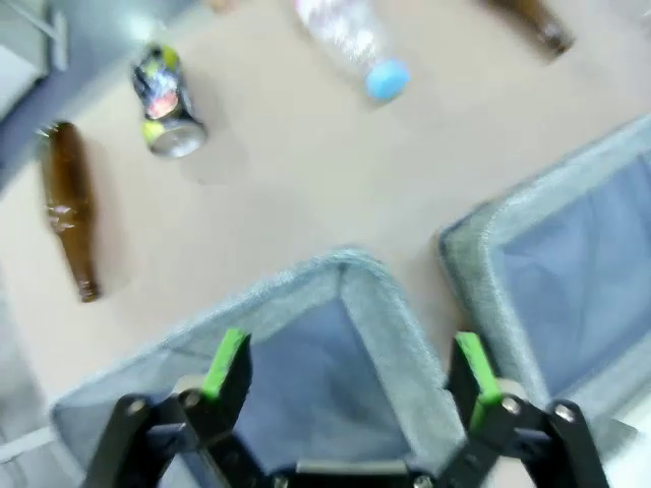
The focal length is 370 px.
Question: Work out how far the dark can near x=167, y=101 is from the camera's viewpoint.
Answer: 28.7 centimeters

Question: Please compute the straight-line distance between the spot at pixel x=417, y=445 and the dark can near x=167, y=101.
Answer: 36.5 centimeters

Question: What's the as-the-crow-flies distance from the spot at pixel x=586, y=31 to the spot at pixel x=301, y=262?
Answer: 39.9 centimeters

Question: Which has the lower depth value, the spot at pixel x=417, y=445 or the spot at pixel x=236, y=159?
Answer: The spot at pixel x=417, y=445

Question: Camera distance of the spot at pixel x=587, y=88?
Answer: 28.0 centimeters

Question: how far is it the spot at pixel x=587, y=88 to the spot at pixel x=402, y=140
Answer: 21.1 centimeters

